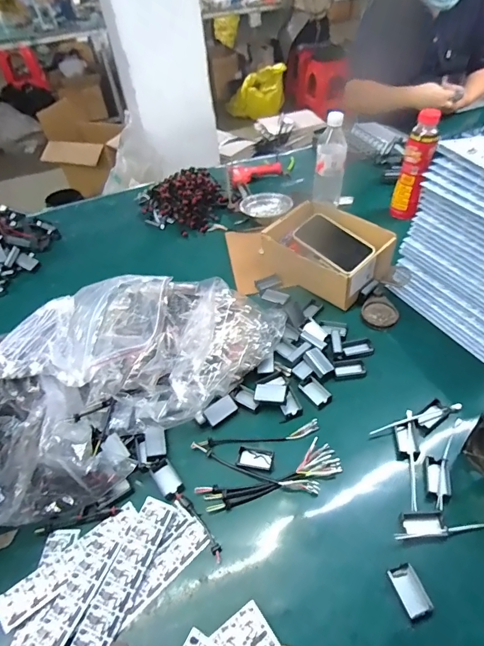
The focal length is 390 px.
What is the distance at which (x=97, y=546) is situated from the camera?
488 millimetres

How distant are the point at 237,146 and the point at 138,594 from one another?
8.204 ft

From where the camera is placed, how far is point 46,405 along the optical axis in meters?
0.587

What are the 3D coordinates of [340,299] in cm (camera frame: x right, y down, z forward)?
(18.7, -4.3, 73.1)

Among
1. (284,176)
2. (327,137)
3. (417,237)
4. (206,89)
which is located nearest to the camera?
(417,237)

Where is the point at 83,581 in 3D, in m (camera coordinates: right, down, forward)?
(-0.189, 0.310, 0.462)

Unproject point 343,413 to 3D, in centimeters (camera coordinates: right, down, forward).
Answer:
(16.1, 14.3, 59.8)

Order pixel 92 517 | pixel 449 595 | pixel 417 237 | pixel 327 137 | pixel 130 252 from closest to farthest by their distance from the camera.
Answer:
pixel 449 595 → pixel 92 517 → pixel 417 237 → pixel 327 137 → pixel 130 252

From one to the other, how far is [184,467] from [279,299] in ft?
1.181

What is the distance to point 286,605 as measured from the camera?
429 mm

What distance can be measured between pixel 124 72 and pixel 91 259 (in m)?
1.295

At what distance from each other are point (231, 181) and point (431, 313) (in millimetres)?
650

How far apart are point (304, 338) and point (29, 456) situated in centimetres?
45.8

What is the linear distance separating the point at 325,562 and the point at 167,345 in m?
0.376

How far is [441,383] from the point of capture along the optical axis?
0.619 m

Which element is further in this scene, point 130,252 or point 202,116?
point 202,116

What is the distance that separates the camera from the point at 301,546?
0.469m

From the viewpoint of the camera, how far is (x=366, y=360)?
65.7 cm

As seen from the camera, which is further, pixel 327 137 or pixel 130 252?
pixel 130 252

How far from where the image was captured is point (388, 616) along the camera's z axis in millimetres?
405

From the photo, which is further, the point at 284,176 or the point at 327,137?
the point at 284,176

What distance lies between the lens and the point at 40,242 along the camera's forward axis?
3.268 ft

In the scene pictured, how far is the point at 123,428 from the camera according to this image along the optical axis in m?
0.586
